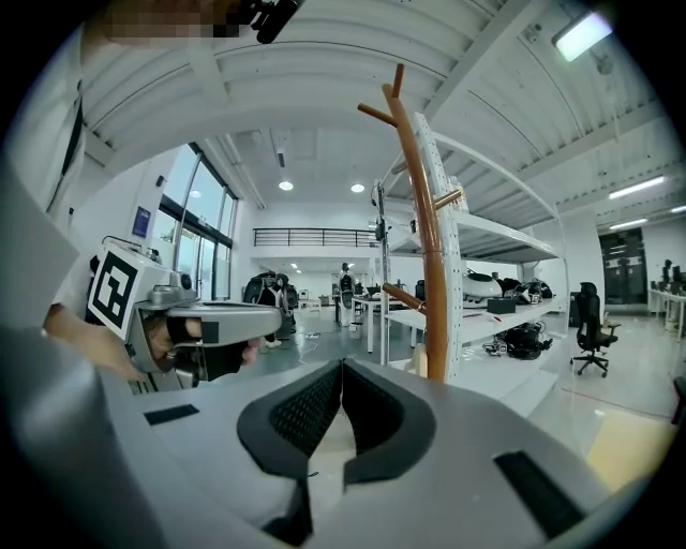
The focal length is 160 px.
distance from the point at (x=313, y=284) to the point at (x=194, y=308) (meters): 5.40
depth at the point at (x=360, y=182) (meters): 4.88
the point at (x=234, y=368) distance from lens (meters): 0.16
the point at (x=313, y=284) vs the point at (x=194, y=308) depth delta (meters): 5.32
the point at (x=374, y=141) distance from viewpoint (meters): 3.30
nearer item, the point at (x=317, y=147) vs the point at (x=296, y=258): point at (x=317, y=147)
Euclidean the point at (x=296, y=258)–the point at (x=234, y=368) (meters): 5.51
